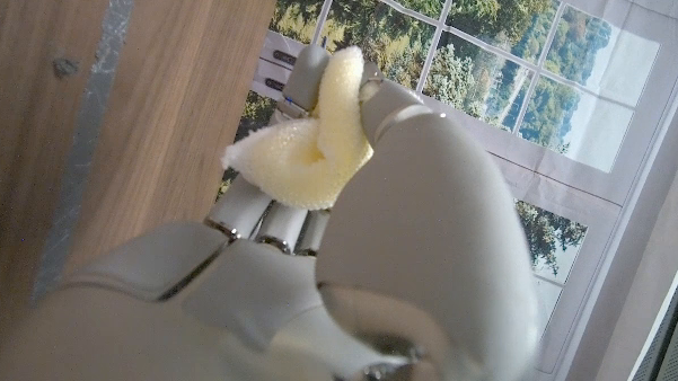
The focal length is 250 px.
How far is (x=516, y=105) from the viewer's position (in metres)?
0.455

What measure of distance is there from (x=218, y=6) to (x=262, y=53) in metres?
0.155

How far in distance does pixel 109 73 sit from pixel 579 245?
2.351 feet

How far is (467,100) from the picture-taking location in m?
0.452

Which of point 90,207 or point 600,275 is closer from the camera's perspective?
point 90,207

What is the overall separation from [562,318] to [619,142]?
1.095 ft

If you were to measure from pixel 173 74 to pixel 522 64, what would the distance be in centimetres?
54.8

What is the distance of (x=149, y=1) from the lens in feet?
0.675

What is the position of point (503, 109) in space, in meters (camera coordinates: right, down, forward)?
(0.305, -0.137, 0.455)

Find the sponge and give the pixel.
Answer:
[311, 143]

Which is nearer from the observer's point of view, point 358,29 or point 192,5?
point 192,5

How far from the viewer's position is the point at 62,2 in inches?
6.00

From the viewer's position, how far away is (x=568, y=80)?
17.82 inches

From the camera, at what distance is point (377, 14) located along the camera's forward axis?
440mm

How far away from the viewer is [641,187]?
0.462 meters

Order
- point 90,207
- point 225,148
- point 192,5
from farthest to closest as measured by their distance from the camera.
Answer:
1. point 225,148
2. point 192,5
3. point 90,207

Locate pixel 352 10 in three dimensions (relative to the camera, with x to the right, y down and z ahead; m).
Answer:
(0.024, -0.290, 0.444)

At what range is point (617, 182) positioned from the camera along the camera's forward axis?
0.461 metres
